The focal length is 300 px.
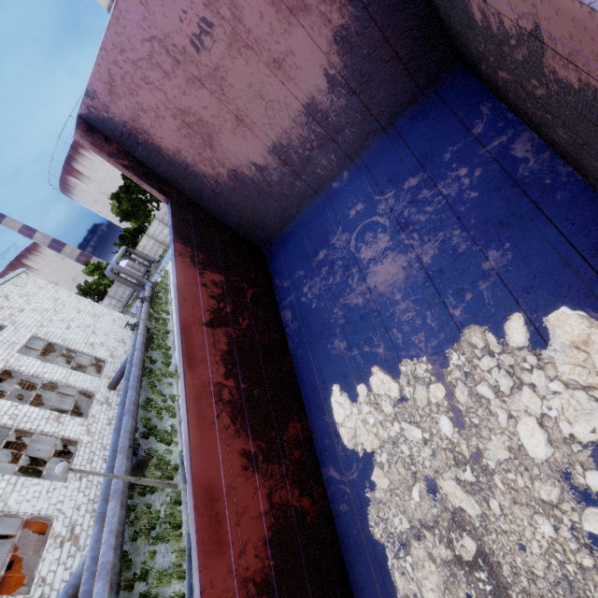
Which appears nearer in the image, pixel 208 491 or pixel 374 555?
pixel 208 491

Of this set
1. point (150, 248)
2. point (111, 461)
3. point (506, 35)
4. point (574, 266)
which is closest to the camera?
point (506, 35)

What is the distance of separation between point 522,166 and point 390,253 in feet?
3.87

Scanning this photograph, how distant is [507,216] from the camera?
7.48 feet

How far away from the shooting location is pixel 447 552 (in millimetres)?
2129

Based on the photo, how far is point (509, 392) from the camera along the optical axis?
80.6 inches

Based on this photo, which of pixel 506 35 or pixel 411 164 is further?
pixel 411 164

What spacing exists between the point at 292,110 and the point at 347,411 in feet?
10.1

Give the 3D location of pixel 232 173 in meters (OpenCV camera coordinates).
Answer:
(-0.79, -1.49, 3.55)

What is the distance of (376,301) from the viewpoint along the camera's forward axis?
293 cm

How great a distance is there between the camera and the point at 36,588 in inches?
409

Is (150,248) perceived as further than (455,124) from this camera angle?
Yes

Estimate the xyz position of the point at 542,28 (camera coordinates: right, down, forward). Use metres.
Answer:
(1.08, -1.21, 1.33)

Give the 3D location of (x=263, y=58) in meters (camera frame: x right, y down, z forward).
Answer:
(-0.34, -2.24, 2.79)

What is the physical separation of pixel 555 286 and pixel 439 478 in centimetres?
160

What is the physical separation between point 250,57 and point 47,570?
17.1 metres

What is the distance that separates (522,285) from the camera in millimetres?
2137

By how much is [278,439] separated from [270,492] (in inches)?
17.5

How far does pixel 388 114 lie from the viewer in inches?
120

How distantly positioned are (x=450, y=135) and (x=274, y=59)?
5.83ft

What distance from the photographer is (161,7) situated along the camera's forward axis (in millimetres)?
2584

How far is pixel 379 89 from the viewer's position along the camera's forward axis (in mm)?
2906

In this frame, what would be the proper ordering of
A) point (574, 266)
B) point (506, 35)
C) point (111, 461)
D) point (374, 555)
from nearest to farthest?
point (506, 35) < point (574, 266) < point (374, 555) < point (111, 461)
